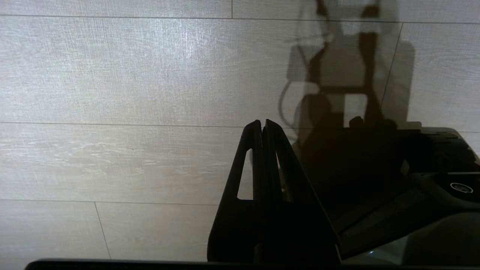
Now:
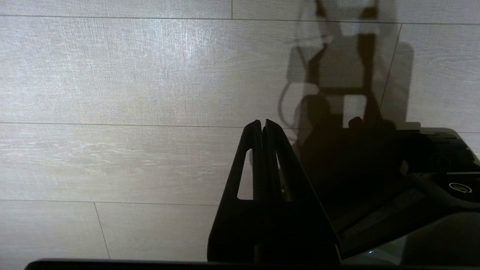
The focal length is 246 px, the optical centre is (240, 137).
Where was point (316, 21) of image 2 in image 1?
[316, 21]
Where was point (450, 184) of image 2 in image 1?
[452, 184]
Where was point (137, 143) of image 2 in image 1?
[137, 143]
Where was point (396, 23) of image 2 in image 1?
[397, 22]
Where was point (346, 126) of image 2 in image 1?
[347, 125]
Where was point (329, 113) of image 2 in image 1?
[329, 113]
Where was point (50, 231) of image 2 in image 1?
[51, 230]
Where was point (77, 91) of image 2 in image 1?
[77, 91]
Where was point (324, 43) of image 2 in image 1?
[325, 43]
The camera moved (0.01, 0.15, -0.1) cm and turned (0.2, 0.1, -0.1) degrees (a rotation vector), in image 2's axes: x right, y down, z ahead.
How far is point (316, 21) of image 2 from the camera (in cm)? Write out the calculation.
Same point in image 1: (316, 21)
Lens distortion: small
Without the rotation = (316, 21) rotated by (-0.2, -0.1, 0.1) degrees = (316, 22)
Shift in y = 22 - 21 = 1 px, too small to triangulate
Estimated depth ≈ 40.9 cm
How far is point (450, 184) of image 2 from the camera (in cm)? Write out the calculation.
Same point in image 1: (452, 184)
Lens distortion: small
Without the rotation = (452, 184) rotated by (-0.2, -0.1, 0.1) degrees = (451, 185)
Shift in x = 451 - 450 = 1 px, too small to triangulate
Estimated depth ≈ 30.7 cm
